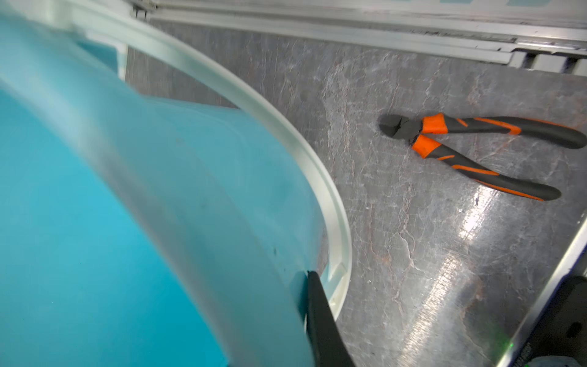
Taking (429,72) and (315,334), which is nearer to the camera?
(315,334)

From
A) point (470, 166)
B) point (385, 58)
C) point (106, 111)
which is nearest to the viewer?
point (106, 111)

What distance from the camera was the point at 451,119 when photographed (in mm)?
217

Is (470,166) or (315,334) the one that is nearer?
(315,334)

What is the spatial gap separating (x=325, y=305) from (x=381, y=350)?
0.919ft

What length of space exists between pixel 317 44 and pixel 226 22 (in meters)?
0.16

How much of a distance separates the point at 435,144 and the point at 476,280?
148 millimetres

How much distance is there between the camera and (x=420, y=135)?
0.744 feet

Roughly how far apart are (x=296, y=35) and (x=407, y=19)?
14.0cm

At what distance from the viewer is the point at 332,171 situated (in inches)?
11.07

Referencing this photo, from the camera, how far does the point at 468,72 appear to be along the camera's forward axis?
0.22 m

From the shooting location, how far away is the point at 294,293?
7.8 centimetres

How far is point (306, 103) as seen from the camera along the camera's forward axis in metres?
0.29

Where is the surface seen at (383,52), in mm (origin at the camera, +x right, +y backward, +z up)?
(116, -251, 144)

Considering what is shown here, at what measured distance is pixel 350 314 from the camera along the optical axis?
284 mm

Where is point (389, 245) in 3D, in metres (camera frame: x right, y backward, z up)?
(0.127, -0.260, -0.078)

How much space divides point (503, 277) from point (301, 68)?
32.9 centimetres

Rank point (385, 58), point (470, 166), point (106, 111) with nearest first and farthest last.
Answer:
point (106, 111)
point (470, 166)
point (385, 58)

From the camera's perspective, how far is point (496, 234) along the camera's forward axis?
218 millimetres

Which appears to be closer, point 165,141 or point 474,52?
point 165,141

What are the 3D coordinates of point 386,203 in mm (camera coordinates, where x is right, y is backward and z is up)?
(122, -257, -29)

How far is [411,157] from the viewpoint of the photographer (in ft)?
0.80

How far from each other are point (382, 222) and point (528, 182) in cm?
13.8
